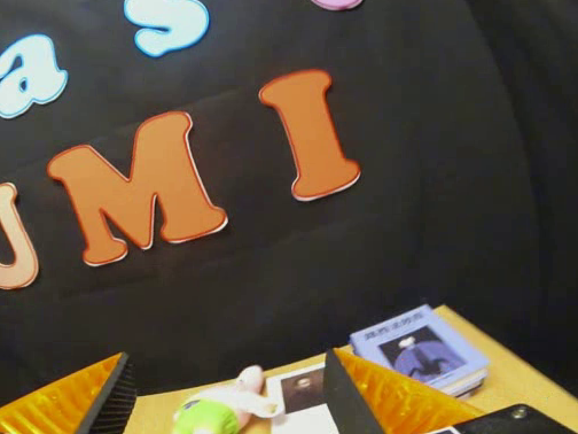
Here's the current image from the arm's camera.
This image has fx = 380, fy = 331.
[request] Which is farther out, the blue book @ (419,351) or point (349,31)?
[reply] Point (349,31).
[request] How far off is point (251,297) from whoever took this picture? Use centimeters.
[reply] 83.9 centimeters.
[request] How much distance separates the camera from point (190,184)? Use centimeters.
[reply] 78.3 centimeters.
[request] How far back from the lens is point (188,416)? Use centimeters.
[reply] 52.2 centimeters.
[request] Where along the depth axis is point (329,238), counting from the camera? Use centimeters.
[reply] 83.9 centimeters.
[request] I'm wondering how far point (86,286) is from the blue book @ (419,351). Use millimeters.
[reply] 740 millimeters.
